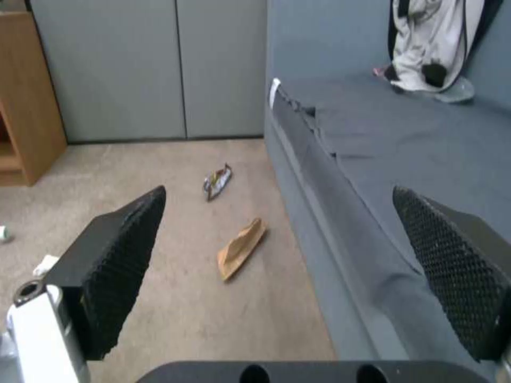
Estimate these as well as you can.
Which one's nearer, the wrapper or the brown paper scrap? The brown paper scrap.
What length does the brown paper scrap have, in mm? Roughly 203 millimetres.
Hey, how wide's the brown paper scrap, in mm? Roughly 67 millimetres.
